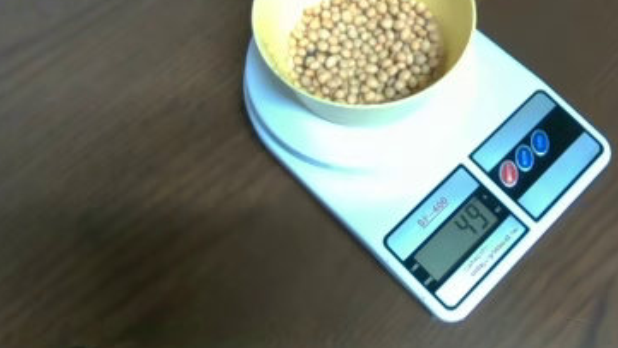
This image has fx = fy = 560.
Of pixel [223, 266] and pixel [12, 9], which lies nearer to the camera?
Should be pixel [223, 266].
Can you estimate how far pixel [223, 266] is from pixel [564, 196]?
Close to 205 millimetres.
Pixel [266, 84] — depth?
Maybe 328 millimetres.
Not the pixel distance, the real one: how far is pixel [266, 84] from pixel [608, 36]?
It comes to 239 millimetres.
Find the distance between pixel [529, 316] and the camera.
299 millimetres or so.
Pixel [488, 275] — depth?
Depth: 297 millimetres.
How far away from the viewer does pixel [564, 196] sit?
Around 310 millimetres.
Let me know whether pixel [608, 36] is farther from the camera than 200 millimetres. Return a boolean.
True
